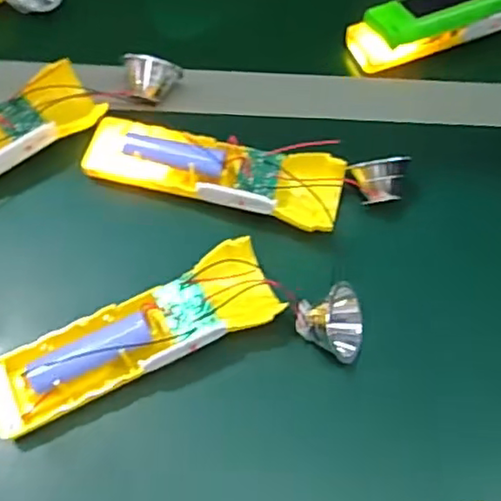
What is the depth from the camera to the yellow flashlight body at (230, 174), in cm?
40.9
